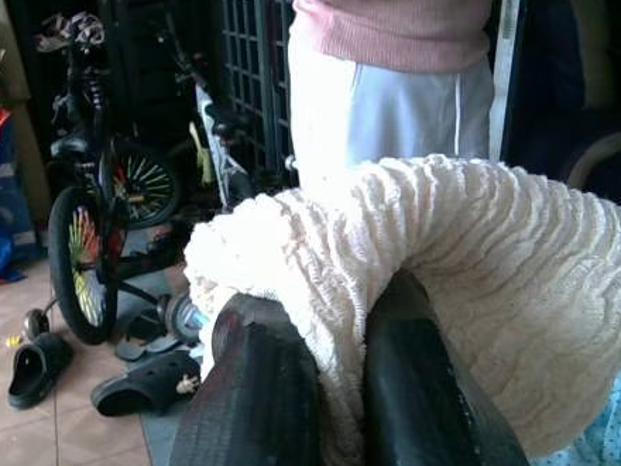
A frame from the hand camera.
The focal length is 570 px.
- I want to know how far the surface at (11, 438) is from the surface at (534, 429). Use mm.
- Approximately 1391 millimetres.
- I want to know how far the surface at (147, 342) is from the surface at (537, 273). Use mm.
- Approximately 1490 millimetres.
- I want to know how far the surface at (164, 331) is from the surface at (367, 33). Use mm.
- Approximately 1020 millimetres.
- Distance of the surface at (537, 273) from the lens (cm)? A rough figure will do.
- Somewhere near 10 centimetres.
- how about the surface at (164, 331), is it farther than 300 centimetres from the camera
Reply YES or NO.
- NO.
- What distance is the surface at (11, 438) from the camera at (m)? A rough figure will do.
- Roughly 1.22 metres from the viewpoint.
